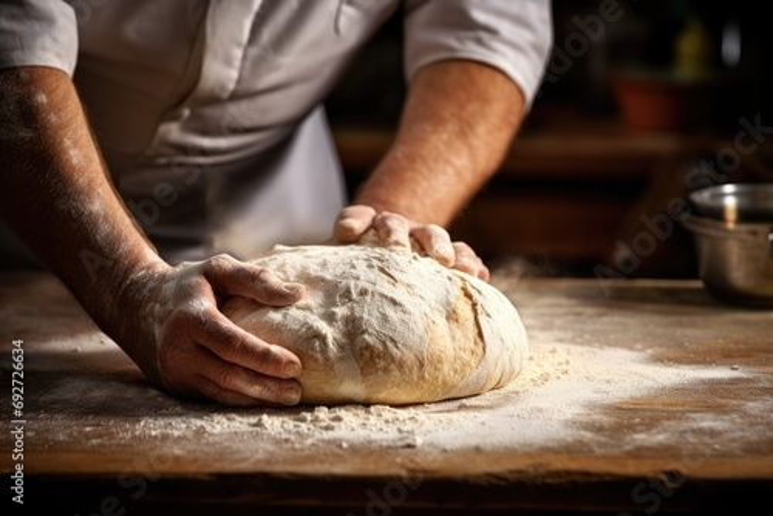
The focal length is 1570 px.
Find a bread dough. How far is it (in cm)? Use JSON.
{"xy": [387, 326], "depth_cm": 149.6}
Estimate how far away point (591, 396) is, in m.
1.517
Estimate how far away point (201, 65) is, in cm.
189.2
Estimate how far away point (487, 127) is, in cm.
196.0
